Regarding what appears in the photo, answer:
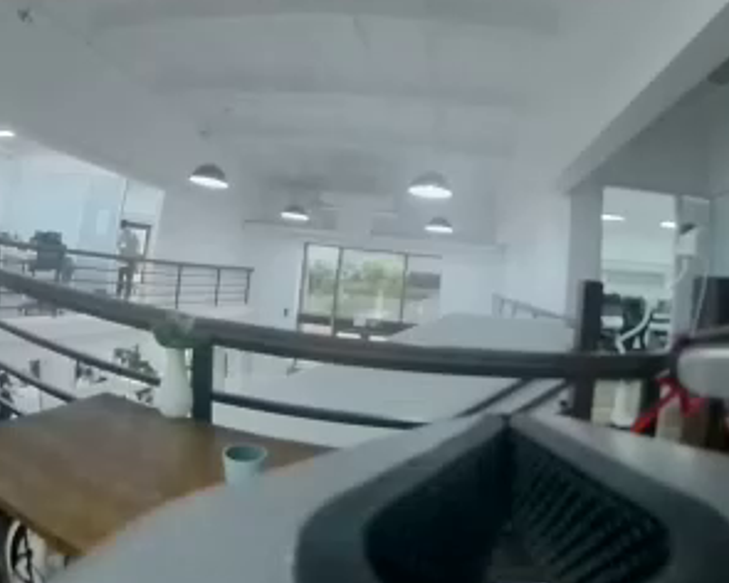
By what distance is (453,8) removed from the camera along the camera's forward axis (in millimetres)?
2908

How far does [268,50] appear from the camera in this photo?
13.707 feet

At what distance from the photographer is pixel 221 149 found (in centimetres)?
676.8

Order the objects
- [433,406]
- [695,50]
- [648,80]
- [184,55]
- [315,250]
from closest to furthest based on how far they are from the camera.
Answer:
[695,50], [648,80], [433,406], [184,55], [315,250]

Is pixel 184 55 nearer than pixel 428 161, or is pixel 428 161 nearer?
pixel 184 55

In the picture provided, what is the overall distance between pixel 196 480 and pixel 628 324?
17.748ft

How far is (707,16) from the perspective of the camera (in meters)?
0.699

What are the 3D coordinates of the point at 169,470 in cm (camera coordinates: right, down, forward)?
(-47.6, 42.3, 87.1)

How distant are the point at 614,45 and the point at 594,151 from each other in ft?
2.766

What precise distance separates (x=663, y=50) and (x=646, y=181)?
2727 mm

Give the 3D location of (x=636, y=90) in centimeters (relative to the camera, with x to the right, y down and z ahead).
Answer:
(132.7, -102.1, 136.1)

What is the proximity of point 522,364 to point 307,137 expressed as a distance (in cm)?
602.0

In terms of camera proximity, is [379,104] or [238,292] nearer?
[379,104]

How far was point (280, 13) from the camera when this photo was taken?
11.302 ft

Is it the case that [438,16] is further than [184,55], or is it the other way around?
[184,55]

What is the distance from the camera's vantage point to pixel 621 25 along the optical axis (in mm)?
1440

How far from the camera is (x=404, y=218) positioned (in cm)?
672.4

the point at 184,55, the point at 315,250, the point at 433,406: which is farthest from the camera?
the point at 315,250

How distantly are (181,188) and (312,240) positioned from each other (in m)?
2.487

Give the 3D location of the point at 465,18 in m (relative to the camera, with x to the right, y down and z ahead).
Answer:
(0.855, -2.708, 3.004)

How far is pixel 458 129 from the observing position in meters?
5.307

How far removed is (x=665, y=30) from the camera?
99.7 cm

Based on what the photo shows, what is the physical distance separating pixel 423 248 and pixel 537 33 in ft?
13.948
